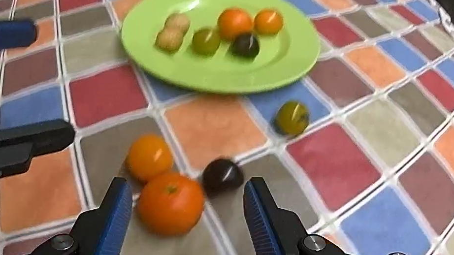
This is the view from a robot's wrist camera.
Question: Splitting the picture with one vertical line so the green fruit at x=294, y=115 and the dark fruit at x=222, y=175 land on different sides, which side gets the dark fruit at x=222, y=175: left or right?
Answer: Left

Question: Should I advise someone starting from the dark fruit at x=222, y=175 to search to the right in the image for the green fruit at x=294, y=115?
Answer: Yes

